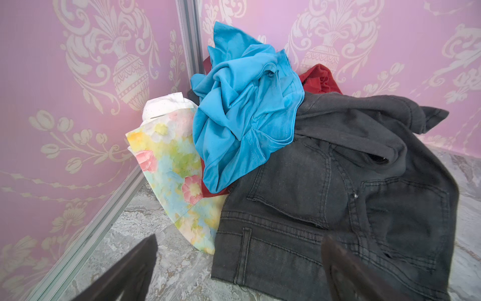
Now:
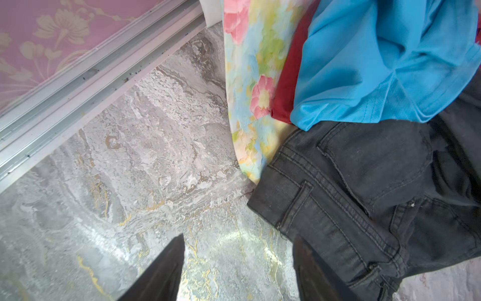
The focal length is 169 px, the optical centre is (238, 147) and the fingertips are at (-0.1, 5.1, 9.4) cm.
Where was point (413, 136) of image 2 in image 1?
[299, 151]
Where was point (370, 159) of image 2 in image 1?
[290, 183]
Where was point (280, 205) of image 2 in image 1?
[232, 260]
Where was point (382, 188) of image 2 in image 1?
[318, 197]
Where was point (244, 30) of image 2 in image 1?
[155, 164]
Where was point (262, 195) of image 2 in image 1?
[216, 260]
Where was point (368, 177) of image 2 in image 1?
[299, 196]
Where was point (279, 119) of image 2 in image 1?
[211, 195]
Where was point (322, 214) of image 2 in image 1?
[273, 249]
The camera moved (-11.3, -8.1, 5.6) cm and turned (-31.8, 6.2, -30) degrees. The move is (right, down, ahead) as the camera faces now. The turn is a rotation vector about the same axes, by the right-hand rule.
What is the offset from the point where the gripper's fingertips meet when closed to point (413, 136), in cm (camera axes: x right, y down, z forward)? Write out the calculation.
Same point in image 1: (299, 151)
Lens distortion: small
With the camera's turn undone = (299, 151) rotated by (31.8, -6.2, 30) degrees = (299, 84)
Shift in x = 299 - 413 = -114 px
Pixels from centre = 299 - 238 = 61 px
Depth = (focal length * move right - pixels from centre * move ahead) / shift = (169 * (-11.3) - 61 * 5.6) / (-114) = (-1909.7 - 341.6) / (-114) = -2251.3 / (-114) = 19.7 cm
Right of the camera = (x - centre x) * depth / focal length = (413 - 238) * 19.7 / 169 = 20.4 cm
Down from the camera = (y - centre y) * depth / focal length = (136 - 147) * 19.7 / 169 = -1.3 cm
Offset = (right, down, depth) - fingertips = (20.4, -1.3, 19.7) - (-0.1, 5.1, 9.4) = (20.5, -6.4, 10.3) cm
Is that point where the fingertips would close? no
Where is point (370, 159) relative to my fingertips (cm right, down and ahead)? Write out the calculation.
Same point in image 1: (290, 183)
Lens distortion: small
With the camera's turn undone = (290, 183) rotated by (31.8, -6.2, 30) degrees = (271, 108)
Shift in x = 271 - 370 = -99 px
Pixels from centre = 271 - 238 = 33 px
Depth = (focal length * move right - pixels from centre * move ahead) / shift = (169 * (-11.3) - 33 * 5.6) / (-99) = (-1909.7 - 184.8) / (-99) = -2094.5 / (-99) = 21.2 cm
Right of the camera = (x - centre x) * depth / focal length = (370 - 238) * 21.2 / 169 = 16.6 cm
Down from the camera = (y - centre y) * depth / focal length = (159 - 147) * 21.2 / 169 = 1.5 cm
Offset = (right, down, depth) - fingertips = (16.6, 1.5, 21.2) - (-0.1, 5.1, 9.4) = (16.7, -3.6, 11.8) cm
Is that point where the fingertips would close? no
